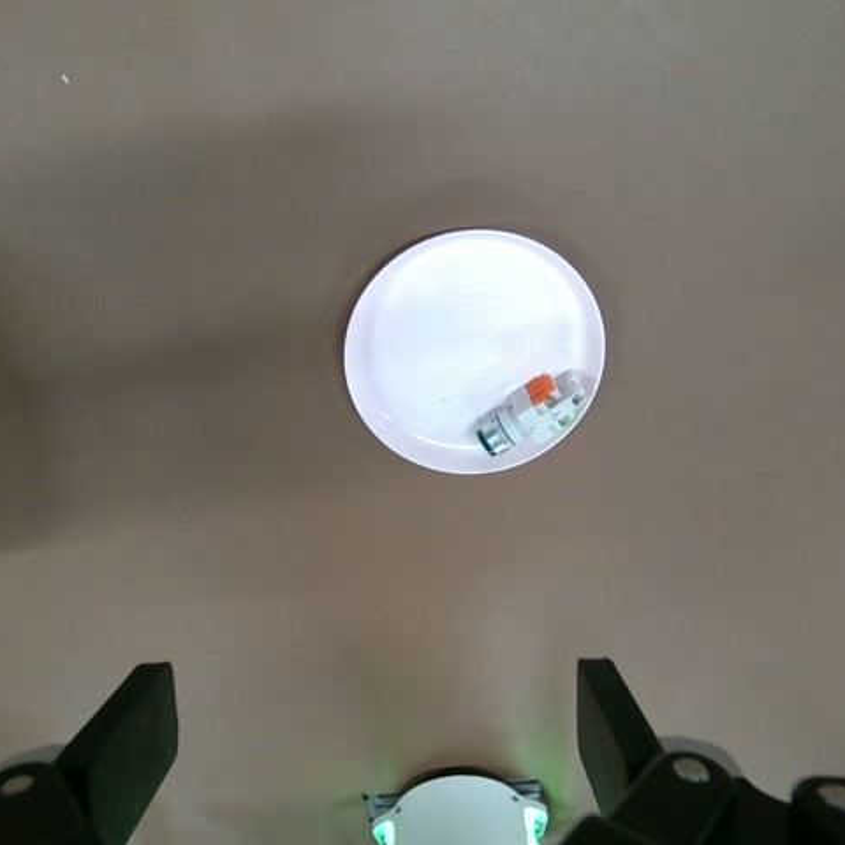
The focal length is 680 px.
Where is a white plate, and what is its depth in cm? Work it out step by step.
Position in the image: (474, 312)
Edges: (345, 351), (604, 351)
Size in the image = 604 − 345 = 259 px
Physical size ≈ 18.5 cm
Depth = focal length × physical size ÷ size in the image = 680 × 18.5 ÷ 259 = 48.6 cm
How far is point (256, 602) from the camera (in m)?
0.604
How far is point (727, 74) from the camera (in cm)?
42.1
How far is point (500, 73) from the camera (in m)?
0.418
